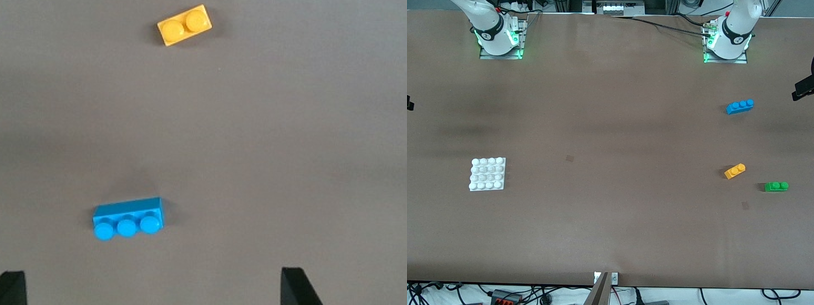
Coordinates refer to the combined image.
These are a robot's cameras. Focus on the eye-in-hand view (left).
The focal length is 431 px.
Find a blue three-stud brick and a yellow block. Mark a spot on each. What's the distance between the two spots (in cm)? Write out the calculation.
Blue three-stud brick: pixel (126, 219), depth ≈ 59.0 cm
Yellow block: pixel (185, 24), depth ≈ 52.5 cm
Offset in the image plane ≈ 26.7 cm
Depth offset = 59.0 - 52.5 = 6.5 cm
Straight-line distance = √(offset in the image plane² + depth offset²) = √(26.7² + 6.5²) = 27.5 cm
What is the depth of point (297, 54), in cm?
58.8
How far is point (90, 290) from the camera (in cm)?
67.1
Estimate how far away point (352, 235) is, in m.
0.661
